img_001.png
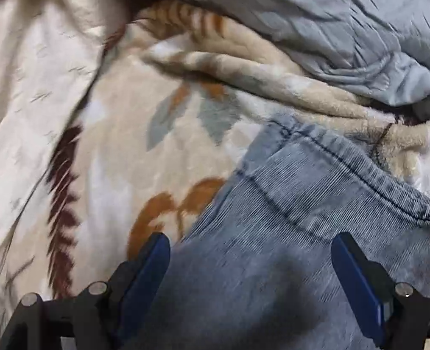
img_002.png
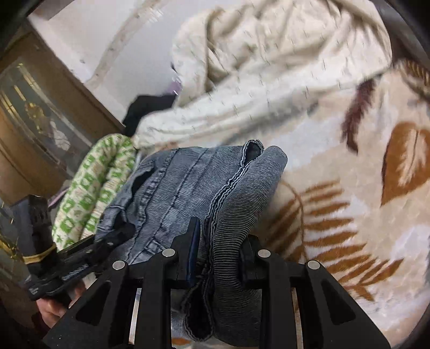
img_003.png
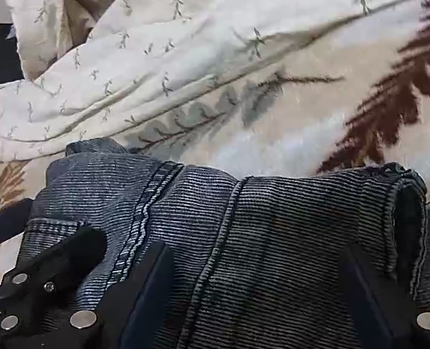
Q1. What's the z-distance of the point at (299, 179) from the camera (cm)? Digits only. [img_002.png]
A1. 18

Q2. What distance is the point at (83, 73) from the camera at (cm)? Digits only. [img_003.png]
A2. 35

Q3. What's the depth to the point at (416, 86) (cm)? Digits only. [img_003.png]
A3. 16

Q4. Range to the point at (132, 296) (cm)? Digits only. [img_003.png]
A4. 9

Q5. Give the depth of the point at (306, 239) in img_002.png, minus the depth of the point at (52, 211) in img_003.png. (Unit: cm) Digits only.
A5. -4

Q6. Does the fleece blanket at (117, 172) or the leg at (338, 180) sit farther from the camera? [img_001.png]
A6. fleece blanket

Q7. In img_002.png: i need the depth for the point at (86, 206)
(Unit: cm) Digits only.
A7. 34

